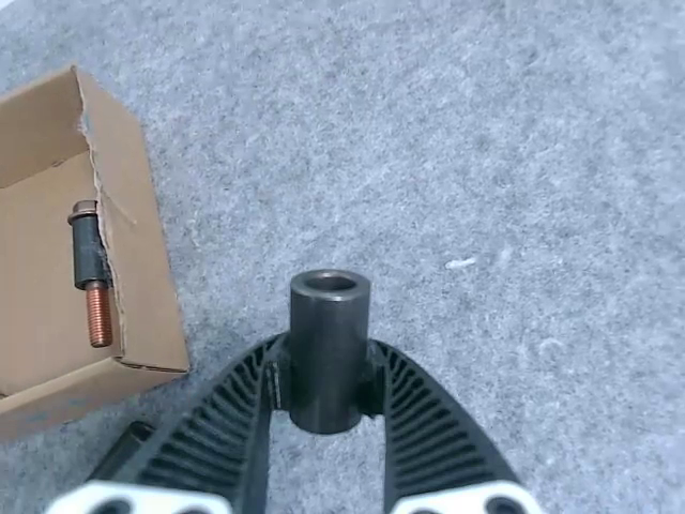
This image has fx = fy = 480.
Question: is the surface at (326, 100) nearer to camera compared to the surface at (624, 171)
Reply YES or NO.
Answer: NO

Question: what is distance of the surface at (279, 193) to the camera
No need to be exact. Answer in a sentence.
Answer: Measured from the camera, the surface at (279, 193) is 243 mm away.

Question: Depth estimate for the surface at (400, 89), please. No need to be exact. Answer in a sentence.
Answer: The camera sees the surface at (400, 89) at a depth of 244 mm.

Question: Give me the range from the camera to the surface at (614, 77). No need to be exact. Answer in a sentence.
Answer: From the lens, the surface at (614, 77) is about 220 mm away.

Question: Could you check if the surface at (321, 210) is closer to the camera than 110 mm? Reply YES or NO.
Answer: NO

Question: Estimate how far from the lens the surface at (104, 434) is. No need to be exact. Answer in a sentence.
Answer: In this image, the depth of the surface at (104, 434) is roughly 229 mm.

